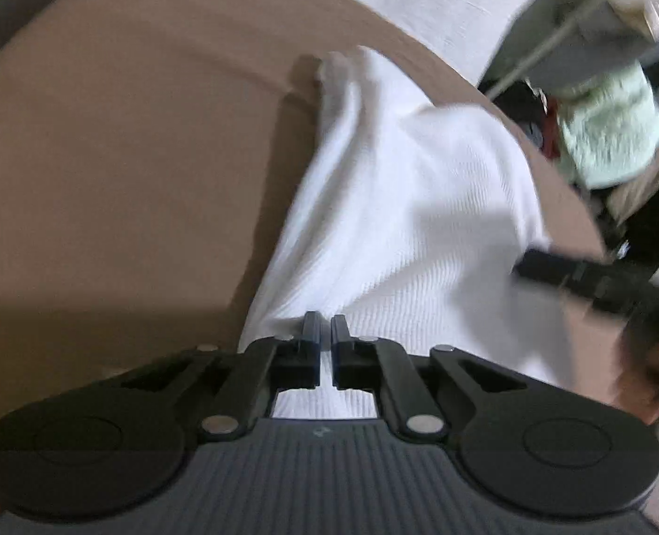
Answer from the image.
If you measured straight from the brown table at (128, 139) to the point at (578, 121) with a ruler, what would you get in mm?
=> 1135
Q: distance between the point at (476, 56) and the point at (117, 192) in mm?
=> 763
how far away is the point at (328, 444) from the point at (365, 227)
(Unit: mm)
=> 134
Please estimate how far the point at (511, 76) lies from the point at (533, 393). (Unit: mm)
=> 988
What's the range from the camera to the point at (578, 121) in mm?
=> 795
